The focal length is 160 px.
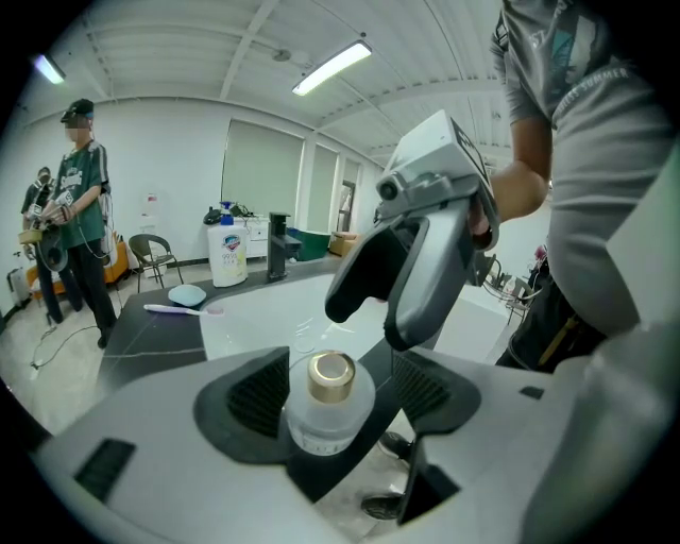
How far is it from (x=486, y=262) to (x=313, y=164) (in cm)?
387.6

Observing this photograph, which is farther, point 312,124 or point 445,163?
point 312,124

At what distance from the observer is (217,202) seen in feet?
6.952

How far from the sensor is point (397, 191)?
138 mm

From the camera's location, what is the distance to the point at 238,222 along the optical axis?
6.683 feet

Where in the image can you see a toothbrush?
(181, 309)

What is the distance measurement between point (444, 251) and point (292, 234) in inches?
110.93

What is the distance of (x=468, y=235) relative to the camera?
0.316ft

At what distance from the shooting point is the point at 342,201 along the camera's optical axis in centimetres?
418.9

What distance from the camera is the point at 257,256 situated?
2448mm

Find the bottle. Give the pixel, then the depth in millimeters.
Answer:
(329, 402), 84 millimeters

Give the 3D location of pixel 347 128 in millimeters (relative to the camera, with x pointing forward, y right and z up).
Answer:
(2698, 141, 2994)

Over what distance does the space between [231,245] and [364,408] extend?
0.387m

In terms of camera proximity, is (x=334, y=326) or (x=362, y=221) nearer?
(x=334, y=326)

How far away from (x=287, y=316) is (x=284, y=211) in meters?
3.276

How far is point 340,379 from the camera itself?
0.275ft

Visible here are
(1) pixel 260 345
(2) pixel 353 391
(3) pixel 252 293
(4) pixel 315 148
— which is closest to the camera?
(2) pixel 353 391

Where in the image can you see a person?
[80,213]

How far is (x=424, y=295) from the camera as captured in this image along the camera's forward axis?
0.290ft

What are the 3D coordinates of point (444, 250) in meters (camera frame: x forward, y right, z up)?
(0.091, 0.066, 0.013)
